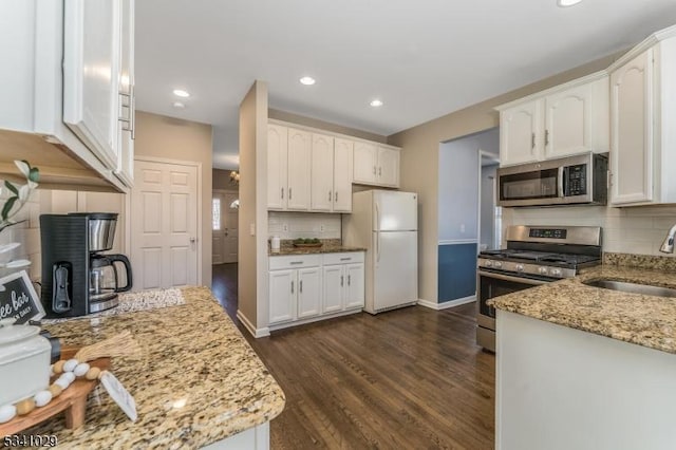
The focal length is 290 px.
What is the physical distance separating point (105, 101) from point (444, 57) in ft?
8.82

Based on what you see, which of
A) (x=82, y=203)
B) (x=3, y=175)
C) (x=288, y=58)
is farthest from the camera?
(x=82, y=203)

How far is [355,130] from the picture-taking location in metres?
4.54

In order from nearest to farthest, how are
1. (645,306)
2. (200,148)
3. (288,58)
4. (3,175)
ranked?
(3,175), (645,306), (288,58), (200,148)

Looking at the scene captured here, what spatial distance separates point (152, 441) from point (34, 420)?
0.18m

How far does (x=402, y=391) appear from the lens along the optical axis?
2.12 metres

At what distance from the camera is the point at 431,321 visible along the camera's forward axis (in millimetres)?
3566

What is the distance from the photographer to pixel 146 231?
3969mm

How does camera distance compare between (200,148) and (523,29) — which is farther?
(200,148)

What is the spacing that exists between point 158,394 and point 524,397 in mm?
1383

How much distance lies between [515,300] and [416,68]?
2.32m

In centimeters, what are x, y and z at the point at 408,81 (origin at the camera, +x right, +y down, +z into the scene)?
(72, -147, 303)

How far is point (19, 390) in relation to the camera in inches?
18.9

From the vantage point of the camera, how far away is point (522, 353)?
4.17 ft

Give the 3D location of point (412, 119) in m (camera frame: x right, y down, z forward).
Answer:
(1.05, -1.48, 4.14)

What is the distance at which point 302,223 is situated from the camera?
13.2ft

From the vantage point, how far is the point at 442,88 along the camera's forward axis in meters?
3.16

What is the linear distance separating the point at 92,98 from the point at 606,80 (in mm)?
3282

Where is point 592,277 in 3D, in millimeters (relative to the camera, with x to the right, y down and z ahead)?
(1605, 330, 1859)

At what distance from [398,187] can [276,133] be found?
2.14 metres

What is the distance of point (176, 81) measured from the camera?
3045 mm

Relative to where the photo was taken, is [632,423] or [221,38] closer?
[632,423]

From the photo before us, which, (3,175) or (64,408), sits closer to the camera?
(64,408)
